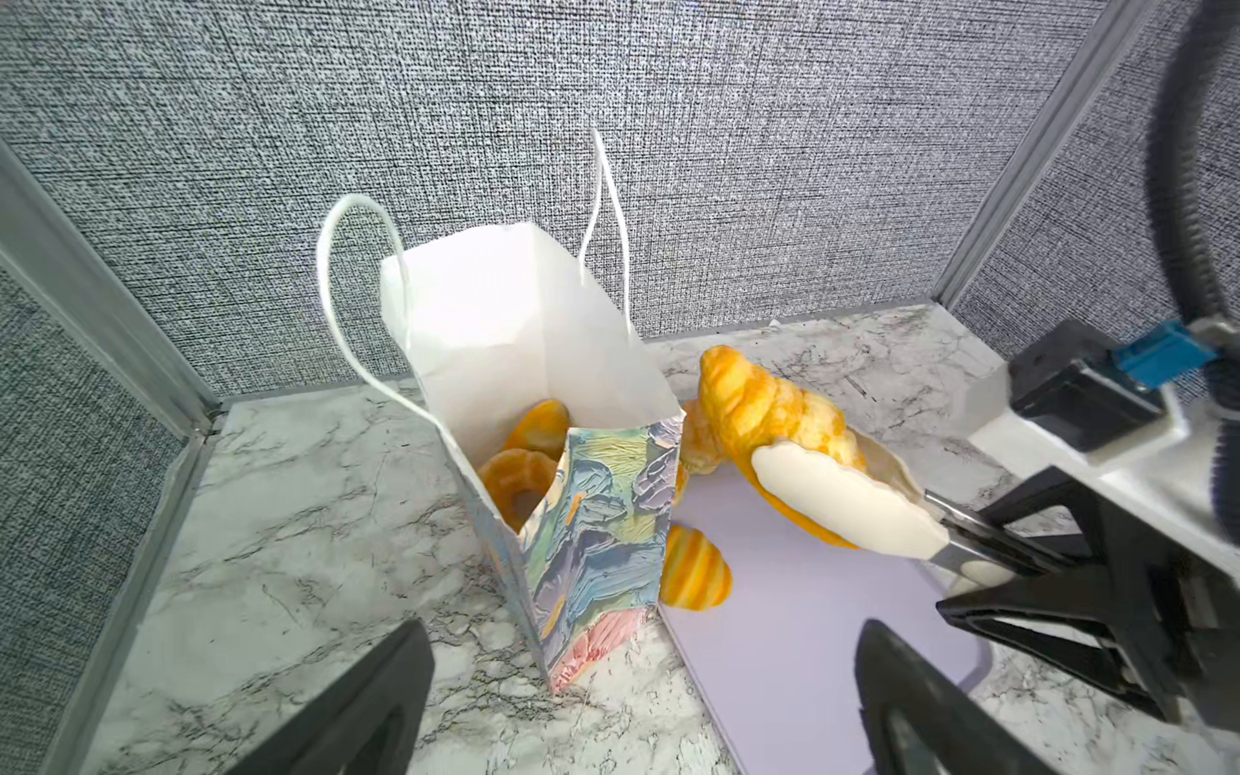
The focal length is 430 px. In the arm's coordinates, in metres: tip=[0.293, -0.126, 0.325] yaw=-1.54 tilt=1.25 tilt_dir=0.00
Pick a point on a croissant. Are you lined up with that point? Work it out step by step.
Croissant: at (695, 585)
Spot straight below the gripper: below the picture
Offset right in the picture: about 0.078 m
Offset up in the picture: about 0.133 m
Picture right, in the arm's axes = (cos(yaw), sin(yaw)) = (cos(-1.54), sin(-1.54)) = (0.031, -1.000)
Picture up, in the arm's axes = (-sin(yaw), cos(yaw)) = (1.000, 0.031)
Move = offset right * picture right + offset up * picture up = 0.078 * (0.031, -1.000) + 0.133 * (1.000, 0.031) = (0.135, -0.074) m
Goal = tip + move = (0.293, -0.126) + (0.135, -0.074) = (0.428, -0.200) m
Distance to move = sqrt(0.135^2 + (-0.074)^2) = 0.154 m
Lined up (within 0.02 m)? 0.154 >= 0.02, so no
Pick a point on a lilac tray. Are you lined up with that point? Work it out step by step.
Lilac tray: at (768, 650)
Spot straight below the gripper: below the picture
Offset right in the picture: about 0.147 m
Offset up in the picture: about 0.094 m
Picture right, in the arm's axes = (cos(yaw), sin(yaw)) = (cos(-1.54), sin(-1.54)) = (0.031, -1.000)
Picture up, in the arm's axes = (-sin(yaw), cos(yaw)) = (1.000, 0.031)
Move = offset right * picture right + offset up * picture up = 0.147 * (0.031, -1.000) + 0.094 * (1.000, 0.031) = (0.099, -0.144) m
Goal = tip + move = (0.293, -0.126) + (0.099, -0.144) = (0.392, -0.270) m
Distance to move = sqrt(0.099^2 + (-0.144)^2) = 0.175 m
Lined up (within 0.02 m)? 0.175 >= 0.02, so no
